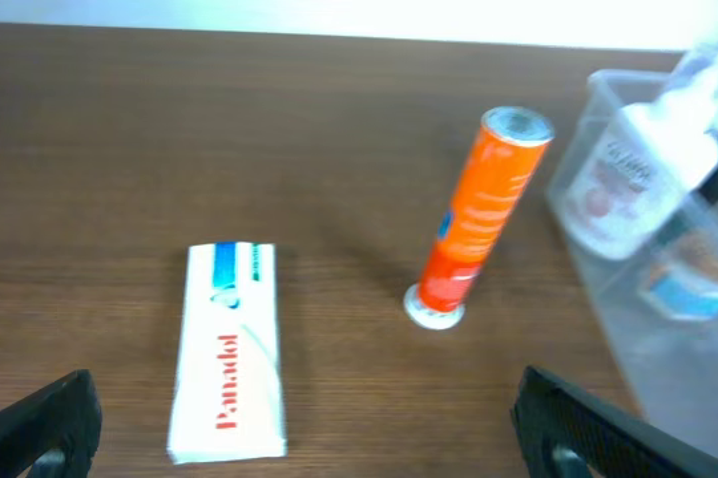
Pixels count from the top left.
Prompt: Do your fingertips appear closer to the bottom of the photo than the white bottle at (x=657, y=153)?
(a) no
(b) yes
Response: b

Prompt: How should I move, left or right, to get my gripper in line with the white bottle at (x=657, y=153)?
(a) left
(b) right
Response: b

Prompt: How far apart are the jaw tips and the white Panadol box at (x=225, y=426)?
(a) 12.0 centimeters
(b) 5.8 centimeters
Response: a

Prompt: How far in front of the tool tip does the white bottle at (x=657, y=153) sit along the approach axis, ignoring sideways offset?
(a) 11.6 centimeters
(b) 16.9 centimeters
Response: b

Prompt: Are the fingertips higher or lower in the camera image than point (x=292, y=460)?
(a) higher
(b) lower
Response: a

